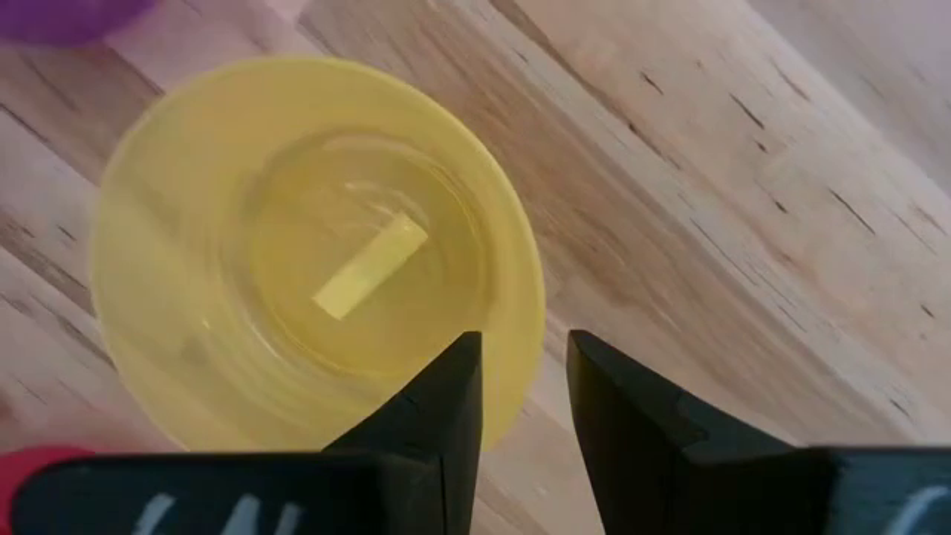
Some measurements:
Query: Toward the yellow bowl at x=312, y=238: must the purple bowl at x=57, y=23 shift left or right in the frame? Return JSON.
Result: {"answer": "right"}
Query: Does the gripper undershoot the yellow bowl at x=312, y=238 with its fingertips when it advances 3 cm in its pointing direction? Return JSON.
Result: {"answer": true}
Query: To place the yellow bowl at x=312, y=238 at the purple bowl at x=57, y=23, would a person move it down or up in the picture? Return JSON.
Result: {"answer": "up"}
